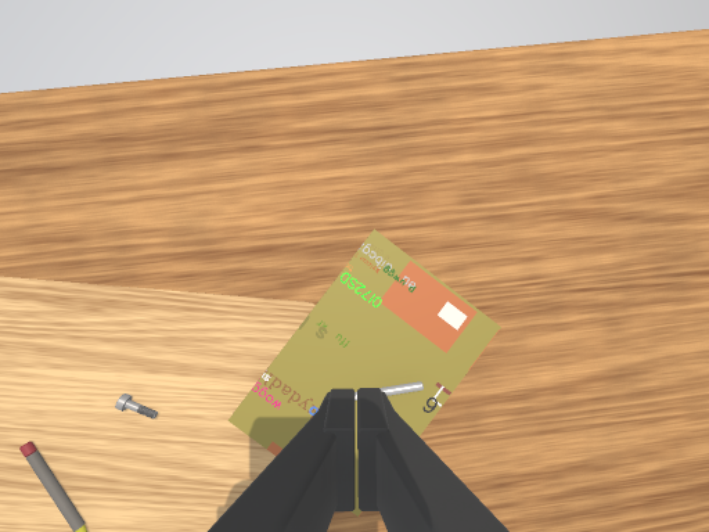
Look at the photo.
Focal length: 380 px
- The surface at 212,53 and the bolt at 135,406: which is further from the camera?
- The surface at 212,53
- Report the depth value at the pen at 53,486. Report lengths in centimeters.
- 27.3 cm
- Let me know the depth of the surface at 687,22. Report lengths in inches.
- 45.4 in
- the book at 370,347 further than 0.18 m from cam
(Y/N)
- Y
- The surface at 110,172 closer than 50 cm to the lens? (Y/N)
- Y
